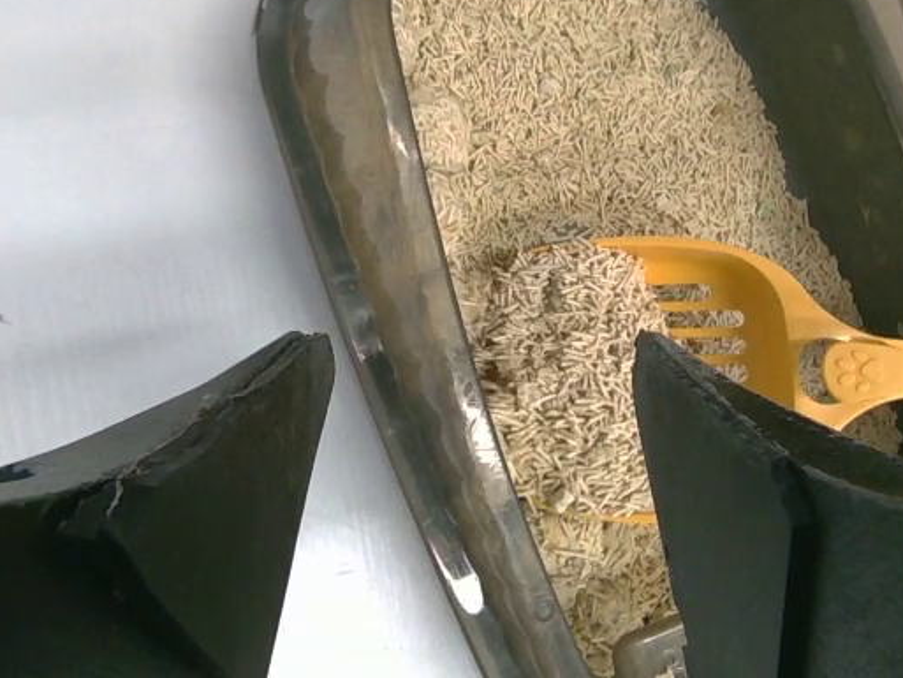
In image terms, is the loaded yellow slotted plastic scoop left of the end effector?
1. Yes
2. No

2. No

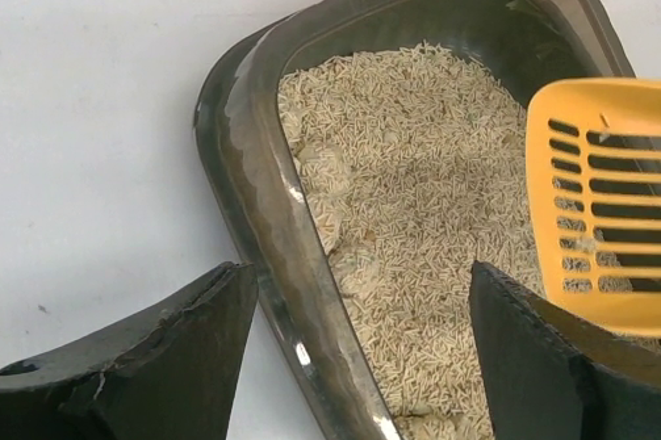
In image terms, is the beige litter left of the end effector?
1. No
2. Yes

1. No

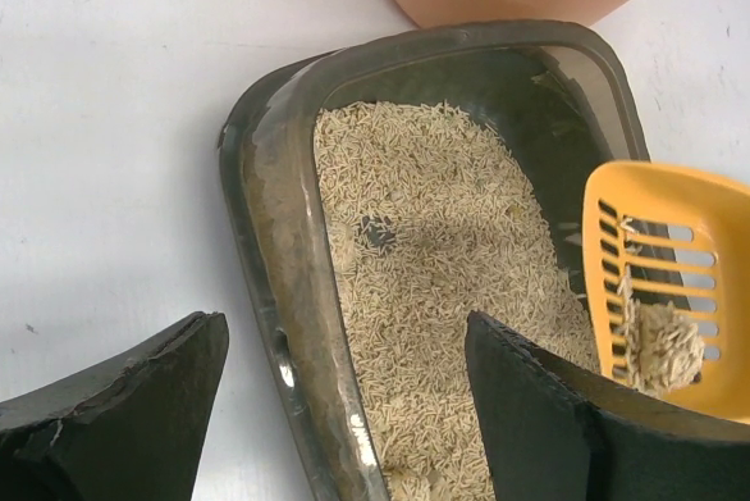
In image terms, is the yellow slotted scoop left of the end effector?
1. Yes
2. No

2. No

